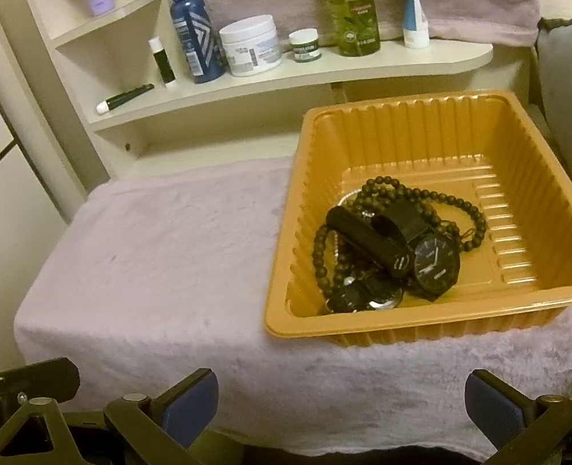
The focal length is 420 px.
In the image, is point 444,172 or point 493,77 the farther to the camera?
point 493,77

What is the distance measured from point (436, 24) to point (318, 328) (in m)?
0.370

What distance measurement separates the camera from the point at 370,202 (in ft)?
1.195

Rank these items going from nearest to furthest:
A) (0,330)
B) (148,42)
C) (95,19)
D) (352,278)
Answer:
1. (352,278)
2. (95,19)
3. (148,42)
4. (0,330)

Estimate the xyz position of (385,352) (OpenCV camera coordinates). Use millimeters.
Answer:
(67, 82, 281)

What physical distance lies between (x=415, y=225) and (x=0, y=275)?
640mm

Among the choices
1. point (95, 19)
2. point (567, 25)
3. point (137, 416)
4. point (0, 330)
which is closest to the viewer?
point (137, 416)

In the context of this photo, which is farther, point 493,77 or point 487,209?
point 493,77

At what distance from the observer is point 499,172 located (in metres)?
0.371

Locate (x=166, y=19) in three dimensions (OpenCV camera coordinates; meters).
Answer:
(-0.161, -0.275, 0.495)

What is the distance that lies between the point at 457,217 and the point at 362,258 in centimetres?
10.6

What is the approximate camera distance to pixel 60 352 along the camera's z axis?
1.312 ft

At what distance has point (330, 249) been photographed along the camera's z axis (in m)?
0.323

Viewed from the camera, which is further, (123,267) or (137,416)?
(123,267)

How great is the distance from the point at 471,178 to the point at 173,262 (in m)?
0.297

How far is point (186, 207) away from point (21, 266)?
38.9cm

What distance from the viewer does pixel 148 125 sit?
619 millimetres

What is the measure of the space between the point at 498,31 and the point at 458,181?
189 millimetres

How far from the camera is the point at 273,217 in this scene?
412mm

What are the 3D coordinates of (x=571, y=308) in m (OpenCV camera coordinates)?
(0.194, 0.049, 0.243)

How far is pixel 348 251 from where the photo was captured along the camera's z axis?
31.3 cm

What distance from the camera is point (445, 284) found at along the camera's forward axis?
0.285m

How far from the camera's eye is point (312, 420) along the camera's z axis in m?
0.346
